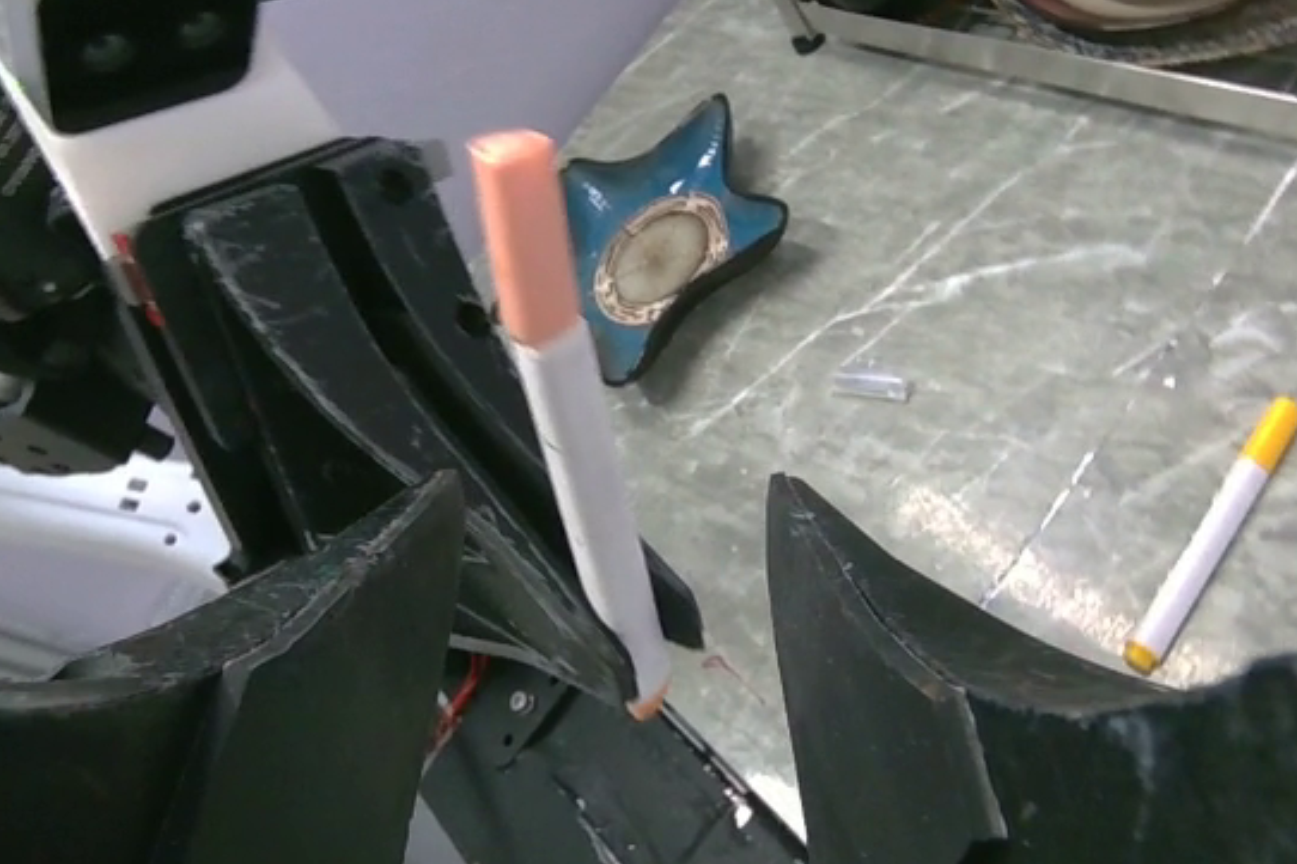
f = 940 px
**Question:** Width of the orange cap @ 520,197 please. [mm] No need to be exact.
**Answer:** Approx. 12 mm.

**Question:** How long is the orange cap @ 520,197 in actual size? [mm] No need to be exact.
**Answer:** Approx. 32 mm.

